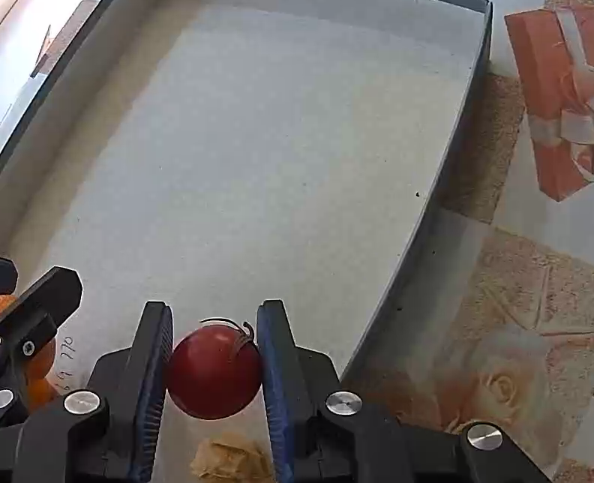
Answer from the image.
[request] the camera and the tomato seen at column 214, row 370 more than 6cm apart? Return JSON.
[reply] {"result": true}
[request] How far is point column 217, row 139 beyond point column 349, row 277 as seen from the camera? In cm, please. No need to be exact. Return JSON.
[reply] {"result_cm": 4}
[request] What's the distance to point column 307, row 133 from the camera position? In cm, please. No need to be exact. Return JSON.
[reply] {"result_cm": 20}
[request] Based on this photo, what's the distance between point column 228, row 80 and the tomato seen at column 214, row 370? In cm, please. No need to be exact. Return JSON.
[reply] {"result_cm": 16}
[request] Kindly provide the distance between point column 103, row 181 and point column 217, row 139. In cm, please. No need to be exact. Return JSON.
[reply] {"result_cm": 7}
